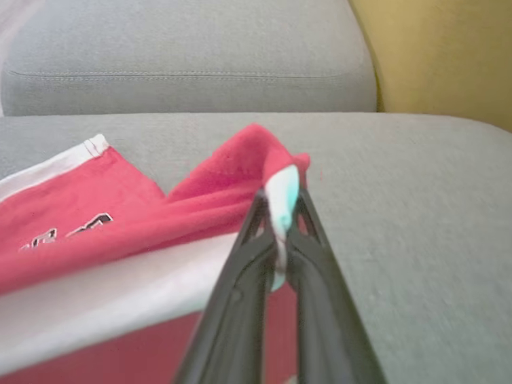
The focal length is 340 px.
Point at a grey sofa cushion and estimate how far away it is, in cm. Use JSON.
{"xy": [199, 23], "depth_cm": 49.3}
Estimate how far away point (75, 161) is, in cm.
27.7
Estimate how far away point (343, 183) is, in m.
0.29
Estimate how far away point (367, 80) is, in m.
0.50
